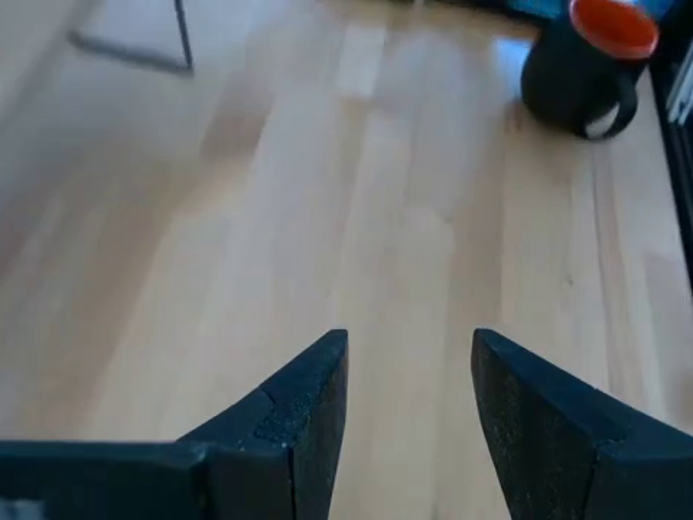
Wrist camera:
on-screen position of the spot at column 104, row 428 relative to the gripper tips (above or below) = below
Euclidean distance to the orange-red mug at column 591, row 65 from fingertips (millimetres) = 416
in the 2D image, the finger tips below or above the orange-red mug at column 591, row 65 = below
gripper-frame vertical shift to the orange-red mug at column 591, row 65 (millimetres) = 82 up
